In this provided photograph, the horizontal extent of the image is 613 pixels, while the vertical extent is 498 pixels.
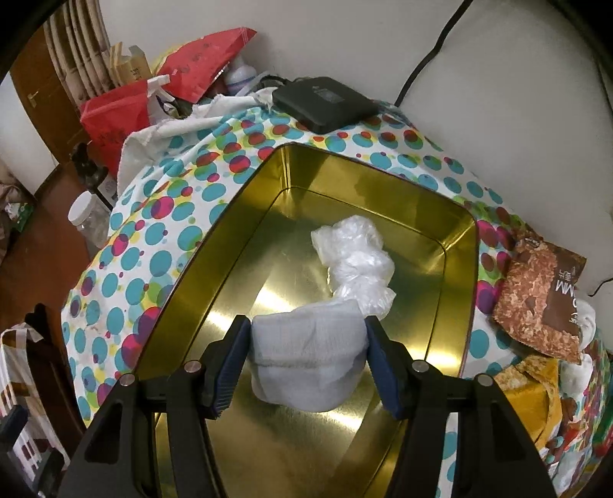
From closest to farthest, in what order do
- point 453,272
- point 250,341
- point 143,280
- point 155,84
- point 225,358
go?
point 225,358 → point 250,341 → point 453,272 → point 143,280 → point 155,84

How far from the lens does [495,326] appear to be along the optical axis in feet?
0.502

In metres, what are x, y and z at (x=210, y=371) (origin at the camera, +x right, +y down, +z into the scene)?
(-0.033, 0.039, 0.071)

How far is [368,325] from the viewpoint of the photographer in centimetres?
10.5

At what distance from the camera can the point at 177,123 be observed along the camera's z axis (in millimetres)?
230

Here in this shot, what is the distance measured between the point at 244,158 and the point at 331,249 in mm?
150

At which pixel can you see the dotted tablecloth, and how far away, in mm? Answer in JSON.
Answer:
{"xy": [161, 238], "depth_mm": 187}

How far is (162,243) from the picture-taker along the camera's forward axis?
7.27 inches

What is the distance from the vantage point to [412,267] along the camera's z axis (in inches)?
6.74

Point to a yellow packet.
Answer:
(533,398)

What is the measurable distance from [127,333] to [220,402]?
148 millimetres

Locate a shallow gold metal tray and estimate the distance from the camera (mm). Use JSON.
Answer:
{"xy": [268, 230], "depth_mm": 183}

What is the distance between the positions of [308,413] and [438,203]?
0.168m

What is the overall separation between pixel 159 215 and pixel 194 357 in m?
0.143

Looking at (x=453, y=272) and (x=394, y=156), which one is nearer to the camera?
(x=453, y=272)

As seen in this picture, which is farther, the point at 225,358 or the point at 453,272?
the point at 453,272

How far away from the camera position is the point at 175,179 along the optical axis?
21.6cm

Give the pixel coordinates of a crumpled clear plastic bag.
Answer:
[353,261]

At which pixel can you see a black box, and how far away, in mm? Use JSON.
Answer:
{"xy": [326, 102], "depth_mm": 243}

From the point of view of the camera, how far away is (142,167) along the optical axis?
254 millimetres

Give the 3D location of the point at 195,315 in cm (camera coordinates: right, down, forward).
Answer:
(-7.3, 3.7, 14.0)

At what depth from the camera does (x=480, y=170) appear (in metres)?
0.224

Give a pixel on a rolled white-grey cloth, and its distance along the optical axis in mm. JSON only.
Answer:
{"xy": [307, 356], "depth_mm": 98}
